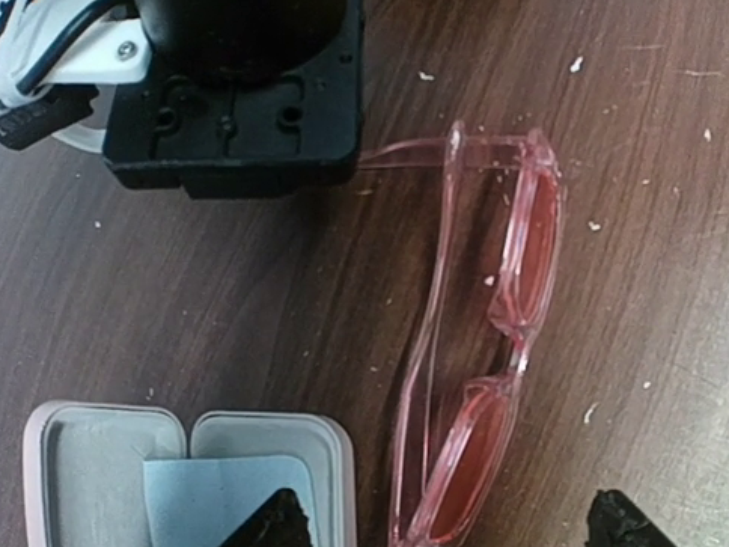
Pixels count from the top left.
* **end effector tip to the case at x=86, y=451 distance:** 133mm.
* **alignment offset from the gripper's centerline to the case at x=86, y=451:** 125mm to the left, 32mm down.
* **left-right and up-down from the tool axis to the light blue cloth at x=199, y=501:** 97mm to the left, 70mm down.
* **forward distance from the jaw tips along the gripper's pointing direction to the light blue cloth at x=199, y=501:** 50mm.
